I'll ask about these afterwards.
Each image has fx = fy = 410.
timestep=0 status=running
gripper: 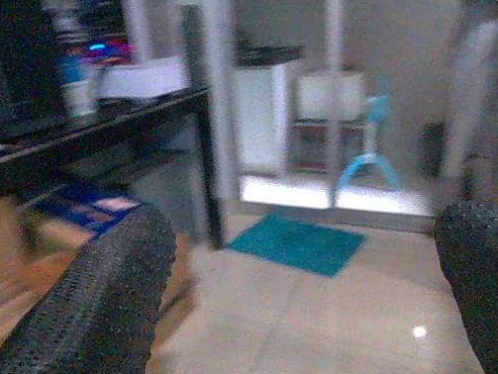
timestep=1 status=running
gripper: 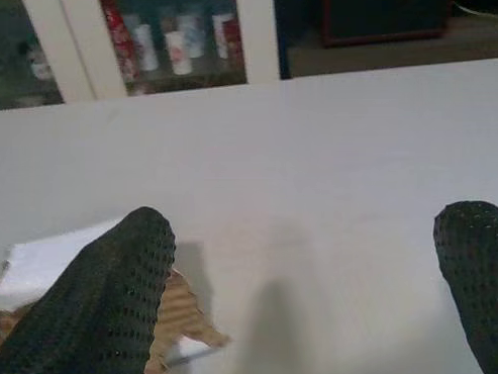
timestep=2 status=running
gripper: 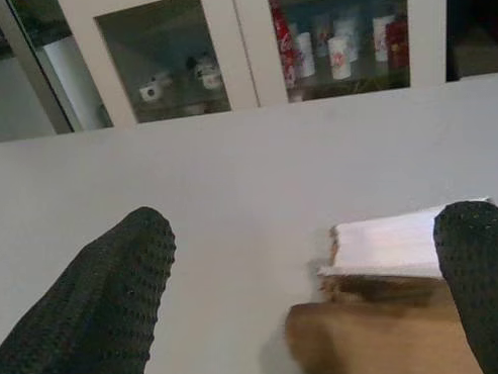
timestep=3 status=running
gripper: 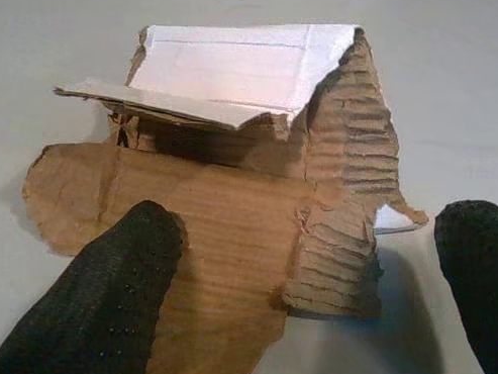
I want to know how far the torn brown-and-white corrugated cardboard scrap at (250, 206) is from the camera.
4.4 inches
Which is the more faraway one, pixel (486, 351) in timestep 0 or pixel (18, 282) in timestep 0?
pixel (18, 282) in timestep 0
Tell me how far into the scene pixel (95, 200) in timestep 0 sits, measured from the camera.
38.8 inches
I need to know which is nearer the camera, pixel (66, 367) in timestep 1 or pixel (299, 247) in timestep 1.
pixel (66, 367) in timestep 1
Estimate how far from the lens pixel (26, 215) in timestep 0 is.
37.0 inches
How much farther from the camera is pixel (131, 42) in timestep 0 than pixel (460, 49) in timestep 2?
13.7 inches
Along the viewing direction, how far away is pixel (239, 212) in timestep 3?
4.3 inches
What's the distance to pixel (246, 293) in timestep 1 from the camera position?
7.0 inches
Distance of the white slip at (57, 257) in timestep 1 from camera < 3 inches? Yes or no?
no
